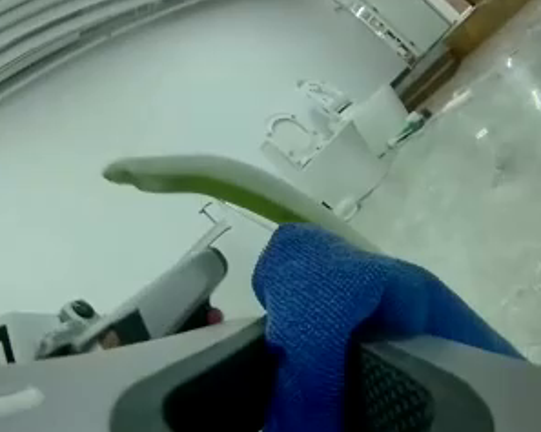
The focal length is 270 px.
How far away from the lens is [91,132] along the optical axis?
1.816 metres

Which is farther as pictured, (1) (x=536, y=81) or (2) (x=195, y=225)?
(2) (x=195, y=225)

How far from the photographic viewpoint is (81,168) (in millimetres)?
1735

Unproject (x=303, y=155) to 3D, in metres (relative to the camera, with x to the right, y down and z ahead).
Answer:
(0.209, -0.389, 1.734)

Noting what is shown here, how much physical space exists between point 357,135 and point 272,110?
1.155 m

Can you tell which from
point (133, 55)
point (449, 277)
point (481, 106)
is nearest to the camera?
point (449, 277)

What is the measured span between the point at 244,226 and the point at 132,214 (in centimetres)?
77.5

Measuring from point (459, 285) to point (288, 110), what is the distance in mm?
2326

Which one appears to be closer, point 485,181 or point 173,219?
point 485,181

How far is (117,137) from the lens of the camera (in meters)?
1.874

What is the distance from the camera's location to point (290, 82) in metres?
2.569

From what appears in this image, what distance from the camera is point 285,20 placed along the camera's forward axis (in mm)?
2856

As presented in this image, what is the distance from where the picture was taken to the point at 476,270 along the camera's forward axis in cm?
41.2

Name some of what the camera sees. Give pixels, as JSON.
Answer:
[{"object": "brush", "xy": [208, 186]}]

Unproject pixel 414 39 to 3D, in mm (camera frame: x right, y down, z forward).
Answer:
(2378, -2964, 3655)

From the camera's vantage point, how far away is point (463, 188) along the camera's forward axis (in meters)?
0.634

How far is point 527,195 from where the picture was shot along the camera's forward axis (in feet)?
1.297

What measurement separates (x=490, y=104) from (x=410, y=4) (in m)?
4.008
